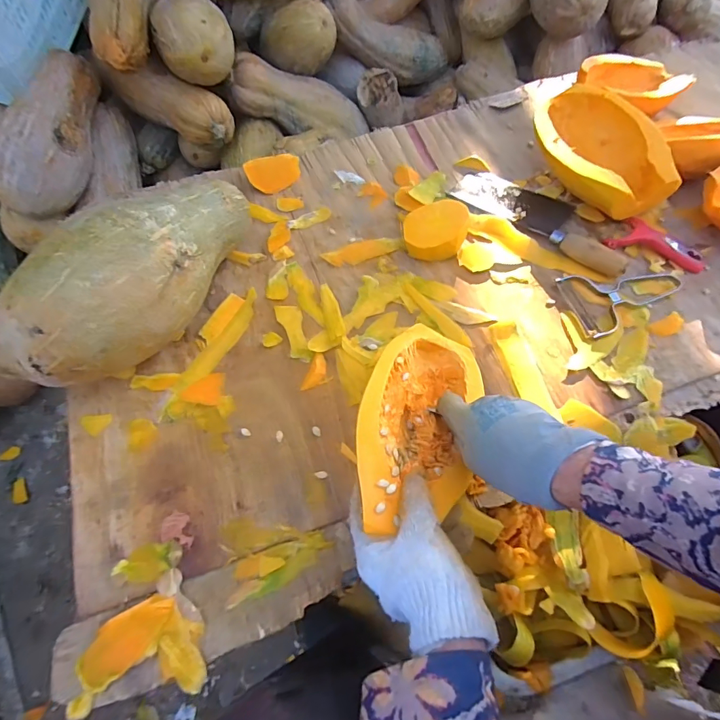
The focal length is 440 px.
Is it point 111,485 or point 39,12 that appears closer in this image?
point 111,485

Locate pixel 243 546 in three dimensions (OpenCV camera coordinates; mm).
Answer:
(-112, 180, 422)

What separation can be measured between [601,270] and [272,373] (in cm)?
43.7

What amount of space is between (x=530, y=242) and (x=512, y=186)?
11.8 centimetres

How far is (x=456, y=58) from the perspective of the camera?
3.695 feet

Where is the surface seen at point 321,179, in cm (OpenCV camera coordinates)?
(-6.0, -28.1, 67.8)

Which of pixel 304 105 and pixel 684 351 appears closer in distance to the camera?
pixel 684 351

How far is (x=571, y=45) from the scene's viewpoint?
3.317 feet

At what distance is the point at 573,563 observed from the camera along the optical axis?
17.70 inches

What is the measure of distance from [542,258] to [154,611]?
1.947 ft

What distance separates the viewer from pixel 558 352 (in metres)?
0.518

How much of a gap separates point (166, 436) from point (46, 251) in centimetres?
21.3

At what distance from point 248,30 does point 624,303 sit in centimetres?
95.4

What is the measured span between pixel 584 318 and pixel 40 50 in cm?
100.7

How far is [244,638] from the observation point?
393 millimetres

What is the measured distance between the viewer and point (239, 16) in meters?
0.927

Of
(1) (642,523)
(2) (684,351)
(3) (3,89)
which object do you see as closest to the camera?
(1) (642,523)

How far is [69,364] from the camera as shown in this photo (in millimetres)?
418

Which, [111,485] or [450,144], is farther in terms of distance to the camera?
[450,144]

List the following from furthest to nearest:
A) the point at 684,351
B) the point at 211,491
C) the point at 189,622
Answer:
the point at 684,351, the point at 211,491, the point at 189,622

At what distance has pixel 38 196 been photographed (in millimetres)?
735

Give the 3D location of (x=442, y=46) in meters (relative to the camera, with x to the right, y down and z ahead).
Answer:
(0.210, -0.797, 1.110)

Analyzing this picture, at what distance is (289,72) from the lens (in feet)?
3.094
